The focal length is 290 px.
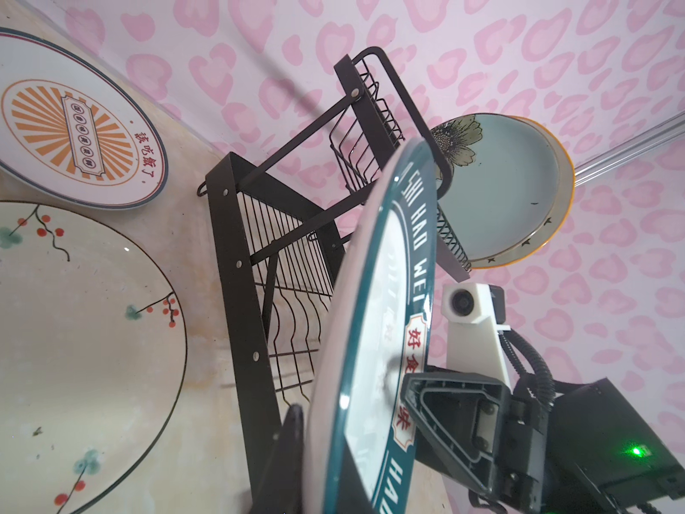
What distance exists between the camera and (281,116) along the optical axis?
0.49 metres

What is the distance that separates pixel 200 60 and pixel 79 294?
1.124ft

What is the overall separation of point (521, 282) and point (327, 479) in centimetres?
88.1

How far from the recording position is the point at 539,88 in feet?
1.95

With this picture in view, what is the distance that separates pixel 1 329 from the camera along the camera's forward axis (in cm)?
16.3

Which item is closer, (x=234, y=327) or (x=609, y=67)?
(x=234, y=327)

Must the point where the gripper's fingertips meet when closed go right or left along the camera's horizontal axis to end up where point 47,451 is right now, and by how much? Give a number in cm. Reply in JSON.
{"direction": "left", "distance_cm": 17.3}

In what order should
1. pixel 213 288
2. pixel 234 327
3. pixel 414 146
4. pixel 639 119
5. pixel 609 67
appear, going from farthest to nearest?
1. pixel 639 119
2. pixel 609 67
3. pixel 213 288
4. pixel 234 327
5. pixel 414 146

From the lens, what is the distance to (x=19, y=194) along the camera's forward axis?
0.664ft

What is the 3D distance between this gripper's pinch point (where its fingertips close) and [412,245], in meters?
0.12

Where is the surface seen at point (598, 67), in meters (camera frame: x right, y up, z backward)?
(0.468, 0.328, -0.594)

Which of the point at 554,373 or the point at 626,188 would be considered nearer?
the point at 554,373

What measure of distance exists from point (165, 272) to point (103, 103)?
0.651 feet

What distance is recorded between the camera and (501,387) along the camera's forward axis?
20.7 cm

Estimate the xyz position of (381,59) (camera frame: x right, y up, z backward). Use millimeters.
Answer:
(35, 175, -278)

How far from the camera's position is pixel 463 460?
0.19 m

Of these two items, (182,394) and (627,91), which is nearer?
(182,394)

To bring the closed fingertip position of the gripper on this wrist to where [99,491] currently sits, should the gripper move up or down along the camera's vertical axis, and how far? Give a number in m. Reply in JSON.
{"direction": "down", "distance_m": 0.091}

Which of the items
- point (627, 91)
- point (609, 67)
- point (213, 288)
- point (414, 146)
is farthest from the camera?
point (627, 91)

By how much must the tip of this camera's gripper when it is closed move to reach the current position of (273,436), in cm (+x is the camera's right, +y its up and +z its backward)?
(-4.9, -9.6, -15.3)

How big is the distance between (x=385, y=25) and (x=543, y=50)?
0.30 m

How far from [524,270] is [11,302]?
951 mm

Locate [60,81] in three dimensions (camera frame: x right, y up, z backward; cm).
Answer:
(-29.1, 17.0, -26.3)

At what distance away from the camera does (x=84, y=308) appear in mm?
208

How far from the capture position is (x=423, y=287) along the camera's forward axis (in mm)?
208

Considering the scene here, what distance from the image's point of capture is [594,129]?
71.8cm
